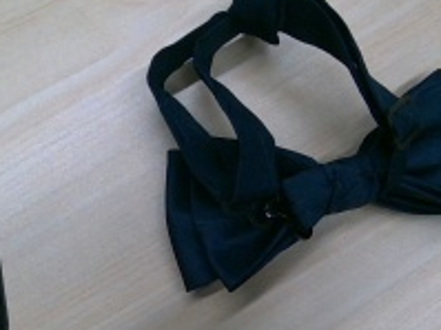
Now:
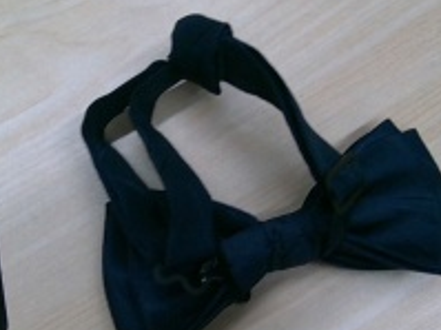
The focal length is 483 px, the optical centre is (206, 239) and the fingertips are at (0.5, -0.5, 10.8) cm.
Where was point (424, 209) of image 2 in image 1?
out of view
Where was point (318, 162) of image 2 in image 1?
[379, 103]
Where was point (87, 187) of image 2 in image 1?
[150, 136]
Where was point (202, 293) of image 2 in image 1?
[268, 228]
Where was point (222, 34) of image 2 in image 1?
out of view
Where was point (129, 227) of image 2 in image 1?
[196, 169]
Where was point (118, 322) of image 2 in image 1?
[182, 263]
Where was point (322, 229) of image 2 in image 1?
[380, 170]
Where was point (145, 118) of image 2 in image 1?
[206, 70]
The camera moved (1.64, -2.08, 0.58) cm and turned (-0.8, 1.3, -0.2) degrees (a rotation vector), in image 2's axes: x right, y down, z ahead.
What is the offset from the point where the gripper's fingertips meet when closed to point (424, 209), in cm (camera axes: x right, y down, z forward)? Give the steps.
Match in image 1: out of view, so can't triangulate
Estimated depth ≈ 15.7 cm
Right of the camera = (x - centre x) * depth / focal length = (424 - 206) * 15.7 / 483 = 7.1 cm
Down from the camera = (y - centre y) * depth / focal length = (209 - 239) * 15.7 / 483 = -1.0 cm
From the fingertips = (right, down, depth) - fingertips = (7.1, -1.0, 15.7) - (0.5, -0.5, 10.8) = (6.6, -0.5, 4.9) cm
Would closing now pinch that exact spot? no
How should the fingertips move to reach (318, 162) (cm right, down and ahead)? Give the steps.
Match in image 1: (379, 103)
Lens distortion: small
Corrected for the turn = (379, 103) rotated by (0.8, -1.3, 0.2) degrees = (368, 97)
Disparity in y = 97 - 162 = -65 px
Pixels from centre = 97 - 239 = -142 px
Depth = (focal length * move down - pixels from centre * move ahead) / disparity = (483 * (-2.08) - (-142) * 0.58) / (-65) = (-1004.64 - (-82.36)) / (-65) = -922.28 / (-65) = 14.2 cm
Right of the camera = (x - centre x) * depth / focal length = (318 - 206) * 14.2 / 483 = 3.3 cm
Down from the camera = (y - centre y) * depth / focal length = (162 - 239) * 14.2 / 483 = -2.3 cm
From the fingertips = (right, down, depth) - fingertips = (3.3, -2.3, 14.2) - (0.5, -0.5, 10.8) = (2.8, -1.8, 3.4) cm
Would closing now pinch that exact spot? no
